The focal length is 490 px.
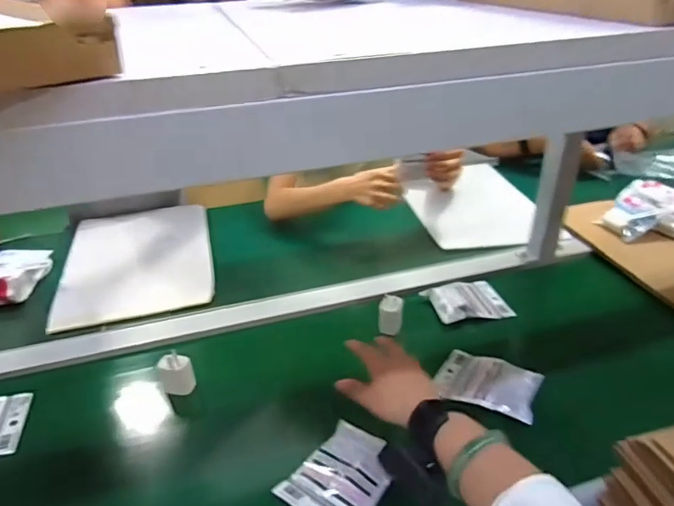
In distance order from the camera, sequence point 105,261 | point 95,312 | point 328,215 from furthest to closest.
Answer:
point 328,215, point 105,261, point 95,312

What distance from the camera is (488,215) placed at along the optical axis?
1.074 m

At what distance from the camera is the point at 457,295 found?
0.826m

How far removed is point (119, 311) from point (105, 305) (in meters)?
0.027

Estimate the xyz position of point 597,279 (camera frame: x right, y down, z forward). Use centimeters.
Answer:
(50.5, 5.2, 95.9)

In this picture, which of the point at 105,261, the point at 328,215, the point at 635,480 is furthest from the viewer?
the point at 328,215

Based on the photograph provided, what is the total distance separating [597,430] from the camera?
3.327ft

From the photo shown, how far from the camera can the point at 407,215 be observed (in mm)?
1034

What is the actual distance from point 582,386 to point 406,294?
1.579 feet

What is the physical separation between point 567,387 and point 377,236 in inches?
20.54

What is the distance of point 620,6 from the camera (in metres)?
0.319

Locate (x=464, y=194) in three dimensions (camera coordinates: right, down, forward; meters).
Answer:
(0.299, -0.136, 1.157)

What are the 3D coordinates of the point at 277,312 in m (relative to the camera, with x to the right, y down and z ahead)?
(-0.103, 0.102, 0.853)

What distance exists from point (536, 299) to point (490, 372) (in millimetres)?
469

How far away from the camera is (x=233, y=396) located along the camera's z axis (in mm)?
817

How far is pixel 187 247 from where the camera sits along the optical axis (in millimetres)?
965

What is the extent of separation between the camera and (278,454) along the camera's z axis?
82.7 cm

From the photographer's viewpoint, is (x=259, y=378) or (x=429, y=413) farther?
(x=259, y=378)

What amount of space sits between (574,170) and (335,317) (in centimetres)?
47.6

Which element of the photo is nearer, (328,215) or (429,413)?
(429,413)

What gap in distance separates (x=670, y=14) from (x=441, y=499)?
41.4cm

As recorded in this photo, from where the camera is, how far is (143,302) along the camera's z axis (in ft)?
2.770
